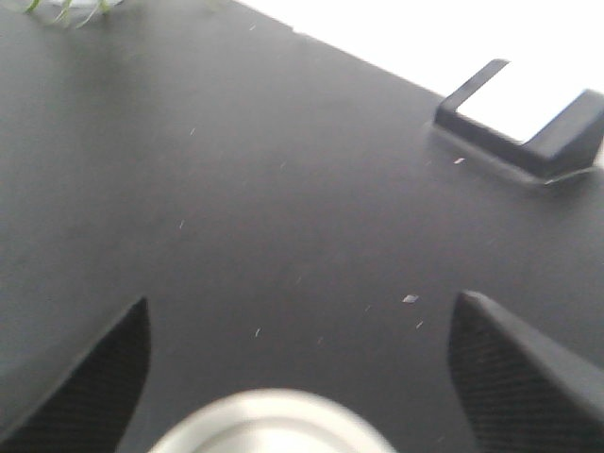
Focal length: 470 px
Are the camera and the point at (582, 275) separated by more than 60 cm? Yes or no? Answer: No.
what's the real distance the blurred lid at (275, 427) to the point at (377, 226)
Measure in cm. Answer: 24.7
Along the viewing direction, how far away is the blurred lid at (275, 427) in cm? Answer: 13.6
Is it the point at (25, 423) or the point at (377, 226) that's closer to the camera? Answer: point at (25, 423)
What's the range from the camera to the point at (589, 218) in cm? Answer: 39.6
What distance is the point at (205, 207) from the camera at in cm? Answer: 37.7
What's the range from the camera to the point at (403, 165) in cm? Answer: 45.6
camera to the point at (92, 180) distance pls
Measure in cm. Answer: 40.1
